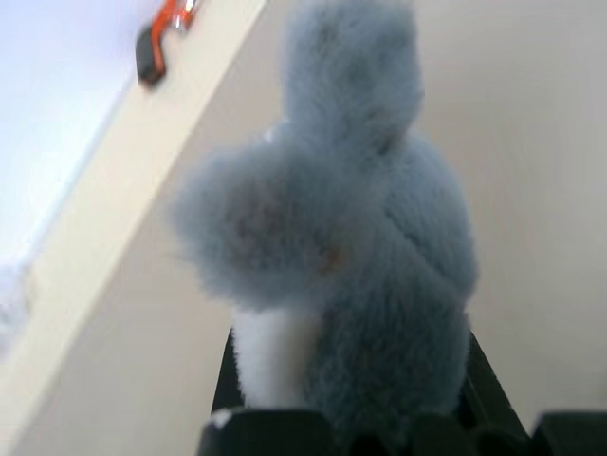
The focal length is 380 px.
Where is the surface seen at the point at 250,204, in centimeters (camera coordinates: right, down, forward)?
(-0.9, -0.4, 6.5)

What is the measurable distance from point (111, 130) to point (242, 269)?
41.7 centimetres

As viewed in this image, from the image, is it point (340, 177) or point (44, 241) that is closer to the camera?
point (340, 177)

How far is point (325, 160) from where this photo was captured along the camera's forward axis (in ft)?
0.227

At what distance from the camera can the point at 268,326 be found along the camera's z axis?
0.242ft

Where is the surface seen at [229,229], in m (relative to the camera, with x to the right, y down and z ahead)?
(-0.013, 0.000, 0.065)

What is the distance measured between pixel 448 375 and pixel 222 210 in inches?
1.90

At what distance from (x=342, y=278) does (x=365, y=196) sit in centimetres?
1.6

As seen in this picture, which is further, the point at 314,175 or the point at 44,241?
the point at 44,241

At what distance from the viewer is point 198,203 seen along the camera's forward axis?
68 millimetres

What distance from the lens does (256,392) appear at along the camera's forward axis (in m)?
0.073

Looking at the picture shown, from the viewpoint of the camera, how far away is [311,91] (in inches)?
2.71

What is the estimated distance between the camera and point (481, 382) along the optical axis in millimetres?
67

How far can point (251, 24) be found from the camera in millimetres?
295

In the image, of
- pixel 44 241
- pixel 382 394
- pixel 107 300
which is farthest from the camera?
pixel 44 241

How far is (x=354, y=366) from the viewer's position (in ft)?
0.210

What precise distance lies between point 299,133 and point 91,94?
0.431 metres

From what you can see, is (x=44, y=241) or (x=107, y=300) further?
(x=44, y=241)

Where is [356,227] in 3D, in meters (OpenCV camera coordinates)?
(0.010, 0.000, 0.069)

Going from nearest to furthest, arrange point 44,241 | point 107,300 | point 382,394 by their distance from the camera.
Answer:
point 382,394
point 107,300
point 44,241

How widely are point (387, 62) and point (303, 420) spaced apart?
6.2cm

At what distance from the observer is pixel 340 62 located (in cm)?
6.7

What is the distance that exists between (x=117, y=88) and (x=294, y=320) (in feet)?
1.451
